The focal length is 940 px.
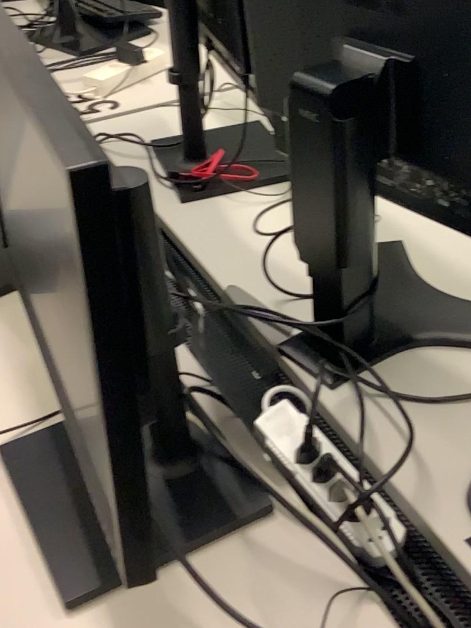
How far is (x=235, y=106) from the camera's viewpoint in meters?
1.91

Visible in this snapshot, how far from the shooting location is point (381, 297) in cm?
124

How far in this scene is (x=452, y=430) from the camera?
1078 millimetres

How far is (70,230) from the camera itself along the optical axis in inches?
27.5

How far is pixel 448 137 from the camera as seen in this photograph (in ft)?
3.32

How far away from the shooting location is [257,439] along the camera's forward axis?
109 cm

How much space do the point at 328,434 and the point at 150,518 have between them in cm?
30

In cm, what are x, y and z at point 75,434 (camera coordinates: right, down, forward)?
(-14, 11, 87)

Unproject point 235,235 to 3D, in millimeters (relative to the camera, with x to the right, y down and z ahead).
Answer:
(-1, -124, 1478)

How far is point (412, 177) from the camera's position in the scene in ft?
3.59

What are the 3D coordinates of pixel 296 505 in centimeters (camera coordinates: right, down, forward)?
(7, 20, 101)

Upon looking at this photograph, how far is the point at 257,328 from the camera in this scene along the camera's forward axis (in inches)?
50.7

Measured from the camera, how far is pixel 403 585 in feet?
3.21
